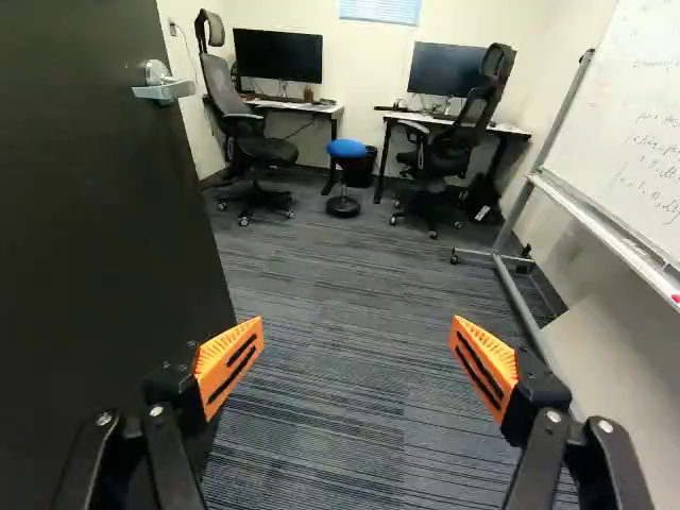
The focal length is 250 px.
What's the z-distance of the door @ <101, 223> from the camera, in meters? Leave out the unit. 0.397
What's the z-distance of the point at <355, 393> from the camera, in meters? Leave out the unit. 1.034
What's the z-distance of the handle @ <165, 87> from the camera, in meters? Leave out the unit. 0.470
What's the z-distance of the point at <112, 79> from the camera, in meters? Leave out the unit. 0.408
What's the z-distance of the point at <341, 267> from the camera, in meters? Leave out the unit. 1.689
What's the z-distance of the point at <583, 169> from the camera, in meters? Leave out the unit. 1.068
